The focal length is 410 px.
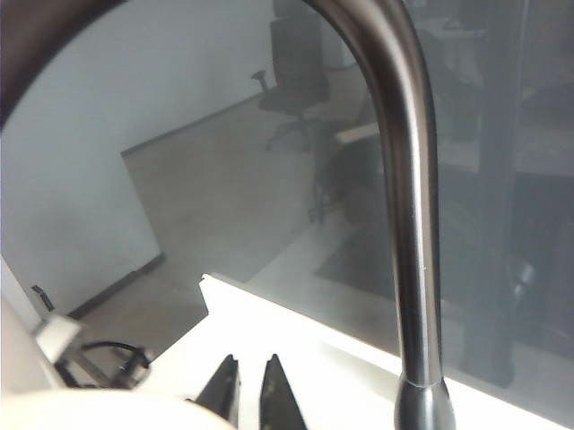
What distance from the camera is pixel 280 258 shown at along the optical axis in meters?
0.420

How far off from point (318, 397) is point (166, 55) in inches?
14.26

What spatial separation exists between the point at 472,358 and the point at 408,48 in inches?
10.21

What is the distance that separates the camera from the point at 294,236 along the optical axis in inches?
15.20

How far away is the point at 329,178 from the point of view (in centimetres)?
32.0

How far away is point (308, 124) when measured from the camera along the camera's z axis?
0.308 m

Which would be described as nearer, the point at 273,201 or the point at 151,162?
the point at 273,201

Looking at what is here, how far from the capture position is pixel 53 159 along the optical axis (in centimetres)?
70.8

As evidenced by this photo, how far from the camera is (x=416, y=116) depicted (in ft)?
0.531

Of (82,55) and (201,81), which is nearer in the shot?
(201,81)

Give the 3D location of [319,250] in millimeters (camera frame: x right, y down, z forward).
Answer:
(25, 34, 372)

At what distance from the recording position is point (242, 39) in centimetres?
30.8

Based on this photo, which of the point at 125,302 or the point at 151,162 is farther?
the point at 125,302

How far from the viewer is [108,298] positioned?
0.916 m

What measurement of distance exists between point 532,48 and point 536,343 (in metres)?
0.189

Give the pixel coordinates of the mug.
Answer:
(100, 408)

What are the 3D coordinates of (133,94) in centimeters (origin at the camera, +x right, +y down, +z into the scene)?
(-17.2, -12.9, 44.3)

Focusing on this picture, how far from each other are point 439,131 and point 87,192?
2.012 feet
